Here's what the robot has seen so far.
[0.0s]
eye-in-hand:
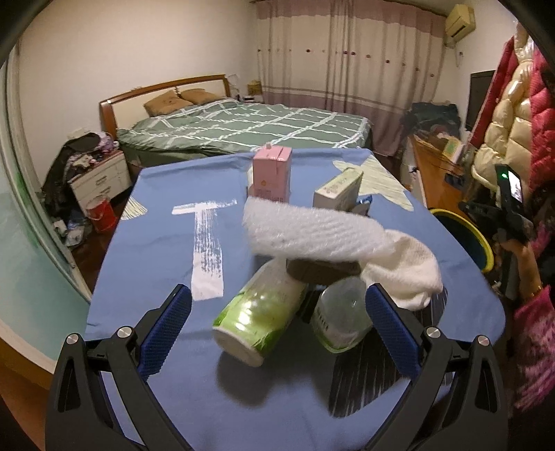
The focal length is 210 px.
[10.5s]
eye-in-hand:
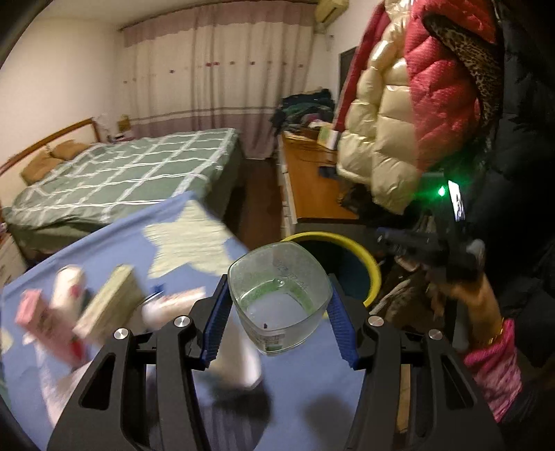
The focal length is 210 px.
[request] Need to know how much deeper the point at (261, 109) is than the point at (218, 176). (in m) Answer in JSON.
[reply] {"estimate_m": 1.37}
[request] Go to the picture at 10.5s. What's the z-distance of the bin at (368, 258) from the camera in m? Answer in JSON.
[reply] {"estimate_m": 0.44}
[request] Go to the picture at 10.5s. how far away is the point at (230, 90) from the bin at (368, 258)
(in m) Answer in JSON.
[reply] {"estimate_m": 2.90}
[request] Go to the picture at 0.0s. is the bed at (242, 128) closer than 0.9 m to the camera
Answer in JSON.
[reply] {"estimate": false}
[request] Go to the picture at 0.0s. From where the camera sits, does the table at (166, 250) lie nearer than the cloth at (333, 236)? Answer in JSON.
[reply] {"estimate": false}
